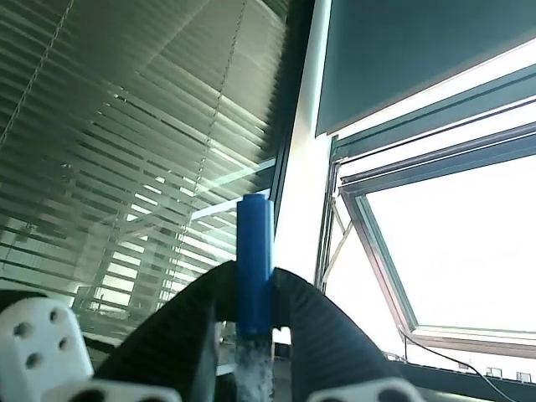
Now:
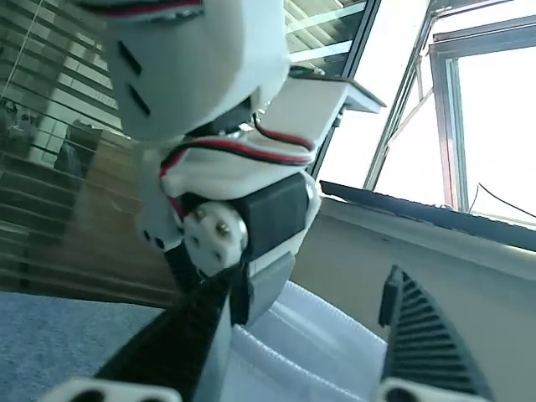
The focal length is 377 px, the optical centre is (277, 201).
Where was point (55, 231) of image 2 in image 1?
out of view
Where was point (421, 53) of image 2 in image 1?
[333, 195]
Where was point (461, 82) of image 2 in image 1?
[374, 213]
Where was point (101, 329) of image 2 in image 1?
out of view
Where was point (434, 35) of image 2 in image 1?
[341, 178]
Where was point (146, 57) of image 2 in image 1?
out of view
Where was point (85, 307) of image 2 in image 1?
out of view
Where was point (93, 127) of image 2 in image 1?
hidden
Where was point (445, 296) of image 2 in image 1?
out of view
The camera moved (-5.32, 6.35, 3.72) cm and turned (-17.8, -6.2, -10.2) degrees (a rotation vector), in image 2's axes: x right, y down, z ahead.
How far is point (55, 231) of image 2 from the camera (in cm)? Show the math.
In image 1: out of view, so can't triangulate
Estimated depth ≈ 54.1 cm
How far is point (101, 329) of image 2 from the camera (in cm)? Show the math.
In image 1: out of view, so can't triangulate
Estimated depth ≈ 46.7 cm
